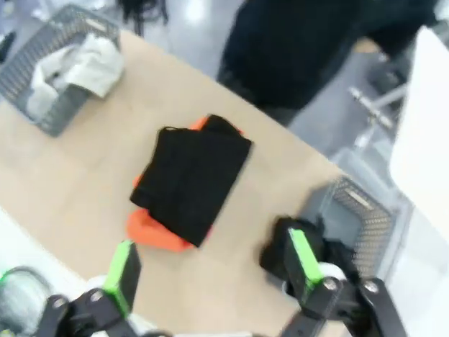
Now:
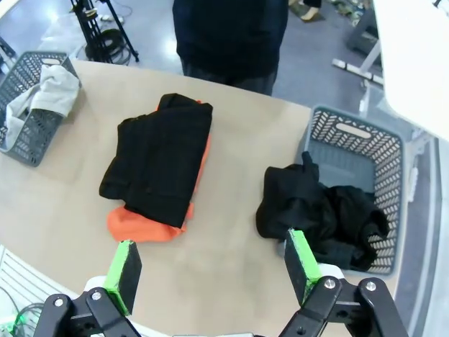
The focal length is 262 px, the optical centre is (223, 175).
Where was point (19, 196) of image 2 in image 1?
[30, 163]
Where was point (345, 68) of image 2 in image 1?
[357, 99]
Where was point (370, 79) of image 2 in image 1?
[378, 117]
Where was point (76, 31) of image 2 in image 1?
out of view
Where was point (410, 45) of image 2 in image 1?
[430, 117]
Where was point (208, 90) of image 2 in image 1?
[246, 114]
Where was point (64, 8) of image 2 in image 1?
out of view
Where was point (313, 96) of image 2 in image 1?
[320, 116]
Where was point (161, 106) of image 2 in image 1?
[206, 126]
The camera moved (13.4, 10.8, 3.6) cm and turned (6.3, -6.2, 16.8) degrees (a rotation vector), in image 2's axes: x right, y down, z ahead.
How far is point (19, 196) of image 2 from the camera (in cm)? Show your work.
Match in image 1: (30, 163)
Lens distortion: too large to triangulate
Depth by eye ≈ 53.8 cm
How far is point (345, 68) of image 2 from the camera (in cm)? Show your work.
Match in image 1: (357, 99)
Lens distortion: too large to triangulate
Depth by eye ≈ 182.3 cm
